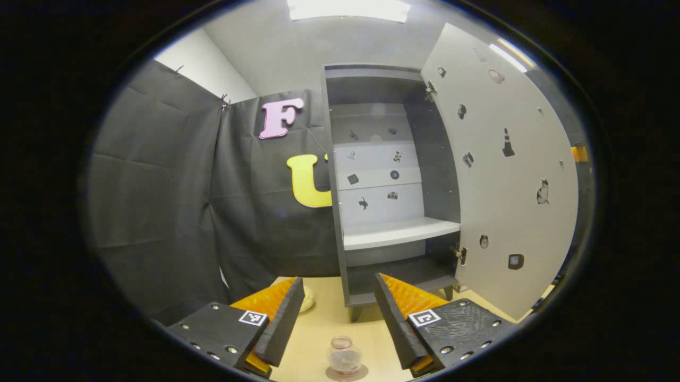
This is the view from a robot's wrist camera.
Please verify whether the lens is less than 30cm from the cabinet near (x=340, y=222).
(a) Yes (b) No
b
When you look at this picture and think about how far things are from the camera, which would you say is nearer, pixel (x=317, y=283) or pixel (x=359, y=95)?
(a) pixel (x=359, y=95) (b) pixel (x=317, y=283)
a
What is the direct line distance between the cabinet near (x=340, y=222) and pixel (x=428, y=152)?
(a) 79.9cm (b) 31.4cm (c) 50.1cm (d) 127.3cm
c
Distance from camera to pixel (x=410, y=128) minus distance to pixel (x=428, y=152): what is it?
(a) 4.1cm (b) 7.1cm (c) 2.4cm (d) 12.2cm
d
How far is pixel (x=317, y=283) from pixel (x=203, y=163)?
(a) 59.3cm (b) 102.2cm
b
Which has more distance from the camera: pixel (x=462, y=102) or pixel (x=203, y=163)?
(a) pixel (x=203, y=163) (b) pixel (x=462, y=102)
a
